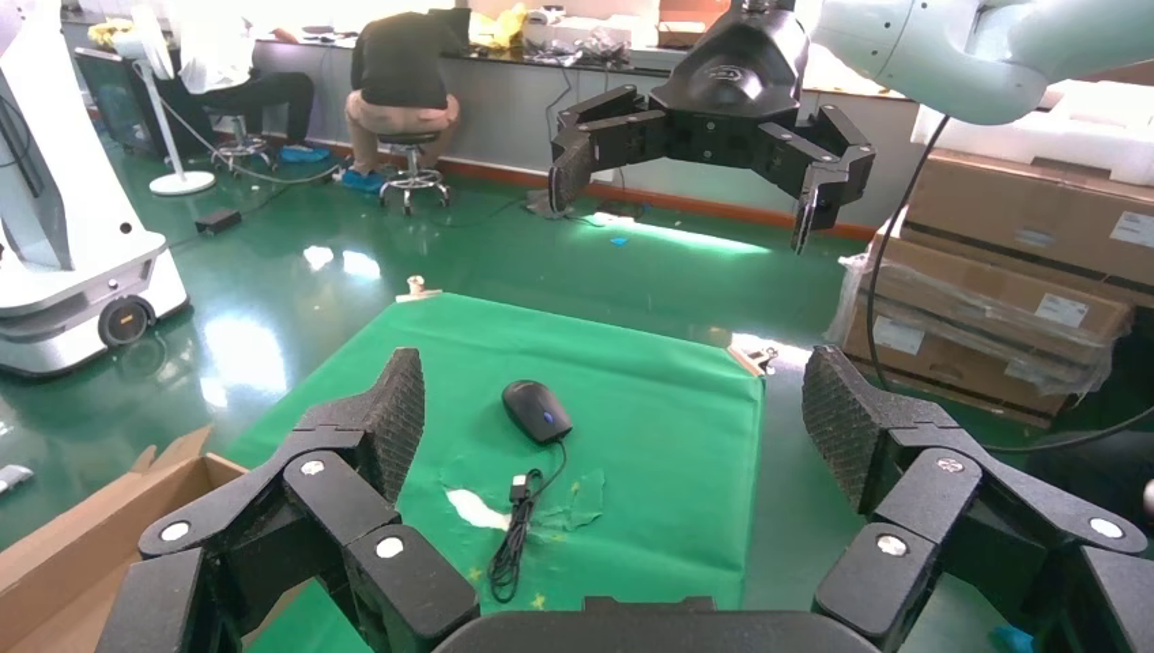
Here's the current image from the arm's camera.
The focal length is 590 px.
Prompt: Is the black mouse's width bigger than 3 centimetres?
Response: Yes

